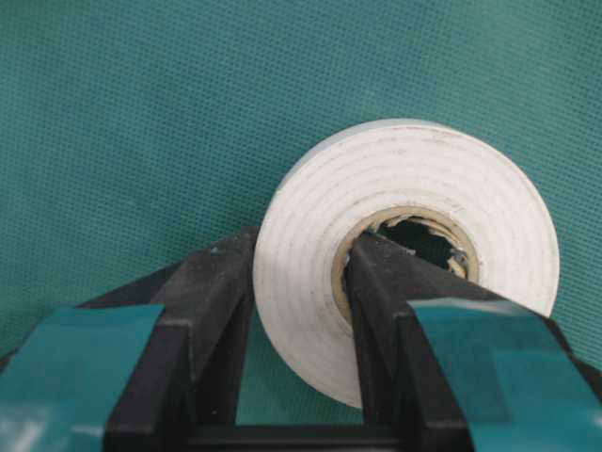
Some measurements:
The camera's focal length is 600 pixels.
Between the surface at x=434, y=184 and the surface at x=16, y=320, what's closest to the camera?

surface at x=434, y=184

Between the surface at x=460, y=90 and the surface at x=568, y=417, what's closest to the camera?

surface at x=568, y=417

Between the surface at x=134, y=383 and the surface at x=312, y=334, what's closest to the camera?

surface at x=134, y=383

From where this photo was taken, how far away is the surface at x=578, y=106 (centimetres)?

16.0

